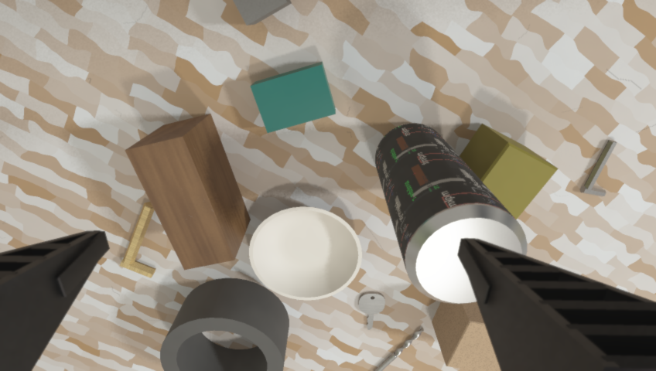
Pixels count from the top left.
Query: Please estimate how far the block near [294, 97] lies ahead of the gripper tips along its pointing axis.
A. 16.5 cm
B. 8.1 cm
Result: A
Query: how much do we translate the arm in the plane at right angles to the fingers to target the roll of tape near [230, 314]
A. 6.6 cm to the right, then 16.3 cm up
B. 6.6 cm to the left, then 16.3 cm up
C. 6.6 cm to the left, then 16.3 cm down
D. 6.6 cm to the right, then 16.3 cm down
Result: C
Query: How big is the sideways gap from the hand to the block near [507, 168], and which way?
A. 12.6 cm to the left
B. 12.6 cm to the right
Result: B
